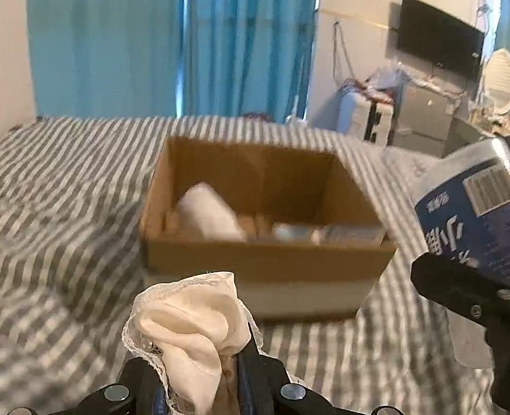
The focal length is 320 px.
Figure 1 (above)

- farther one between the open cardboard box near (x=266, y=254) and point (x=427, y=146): point (x=427, y=146)
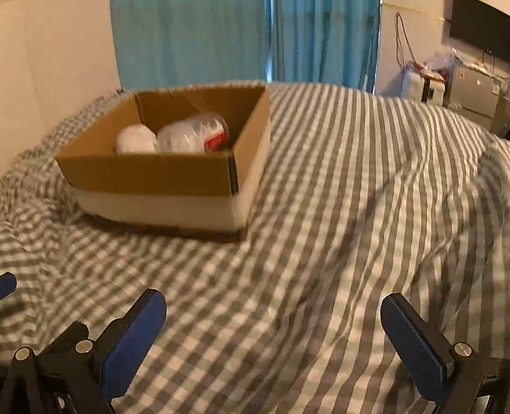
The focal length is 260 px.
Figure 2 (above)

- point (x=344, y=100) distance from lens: 1.6 ft
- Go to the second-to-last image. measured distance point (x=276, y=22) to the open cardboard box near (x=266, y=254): 7.3 ft
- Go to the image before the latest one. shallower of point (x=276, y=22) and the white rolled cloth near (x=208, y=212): the white rolled cloth near (x=208, y=212)
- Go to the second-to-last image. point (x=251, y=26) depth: 6.6 ft
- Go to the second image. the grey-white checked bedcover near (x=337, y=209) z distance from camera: 0.9 ft
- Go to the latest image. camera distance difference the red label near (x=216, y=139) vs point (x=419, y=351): 0.9 ft
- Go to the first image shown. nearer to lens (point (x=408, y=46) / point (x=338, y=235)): point (x=338, y=235)
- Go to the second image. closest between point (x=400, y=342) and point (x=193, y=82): point (x=400, y=342)
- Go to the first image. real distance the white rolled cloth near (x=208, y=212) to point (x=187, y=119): 1.5 ft
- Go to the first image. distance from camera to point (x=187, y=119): 2.3 ft
